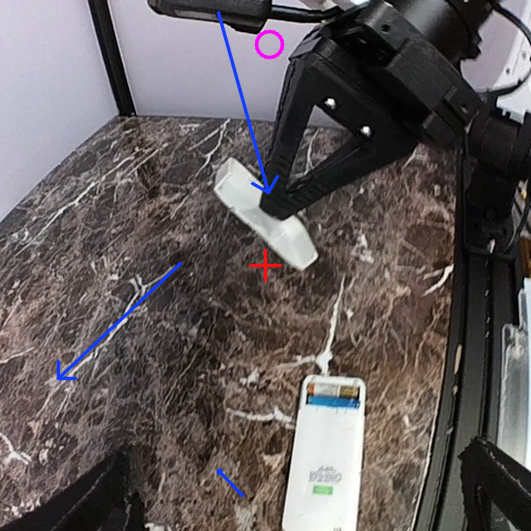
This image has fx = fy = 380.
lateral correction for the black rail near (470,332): right
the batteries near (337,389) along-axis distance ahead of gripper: 177 mm
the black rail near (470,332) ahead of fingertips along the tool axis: 231 mm
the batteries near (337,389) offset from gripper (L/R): right 33 mm
